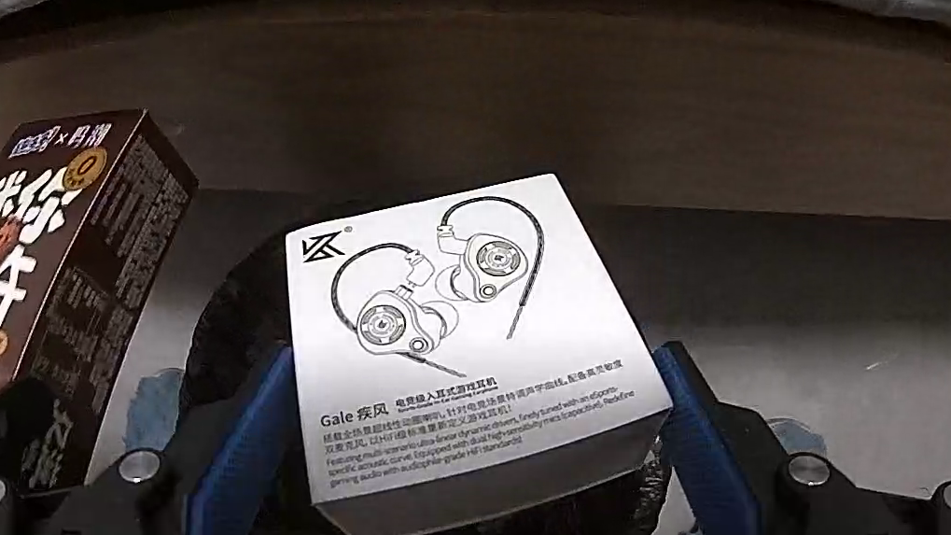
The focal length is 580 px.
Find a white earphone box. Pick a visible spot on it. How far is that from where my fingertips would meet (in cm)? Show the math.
Where the fingertips would meet: at (485, 365), depth ≈ 12.9 cm
White earphone box: at (474, 367), depth ≈ 10.8 cm
Forward = object depth - fingertip depth = 10.8 - 12.9 = -2.1 cm
Right of the fingertips ≈ -0.2 cm
Down from the fingertips ≈ -0.6 cm
Total distance = √(forward² + right² + down²) = √((-2.1)² + (-0.2)² + (-0.6)²) = 2.2 cm
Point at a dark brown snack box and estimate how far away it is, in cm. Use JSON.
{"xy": [44, 278], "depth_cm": 14.1}
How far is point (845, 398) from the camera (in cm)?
48.2
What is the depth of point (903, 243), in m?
0.52
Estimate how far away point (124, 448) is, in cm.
52.3
